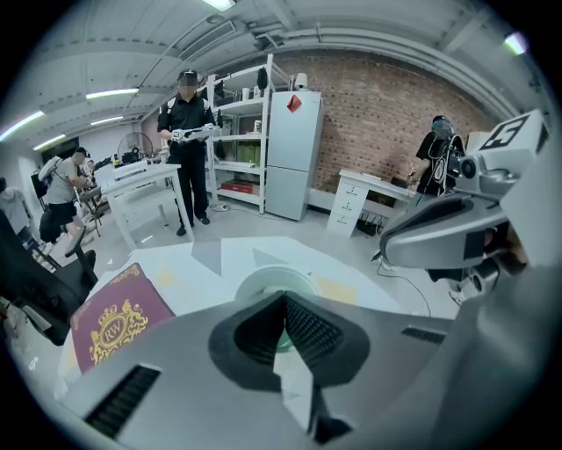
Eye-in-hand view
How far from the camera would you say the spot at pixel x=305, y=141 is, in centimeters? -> 122.0 cm.
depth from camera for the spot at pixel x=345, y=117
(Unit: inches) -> 53.2 in.
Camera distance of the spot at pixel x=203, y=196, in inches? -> 56.9 in.
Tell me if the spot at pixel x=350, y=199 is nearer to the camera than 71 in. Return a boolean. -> True
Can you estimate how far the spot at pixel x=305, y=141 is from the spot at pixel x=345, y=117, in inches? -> 32.6 in.
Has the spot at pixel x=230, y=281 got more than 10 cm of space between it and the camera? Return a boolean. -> True
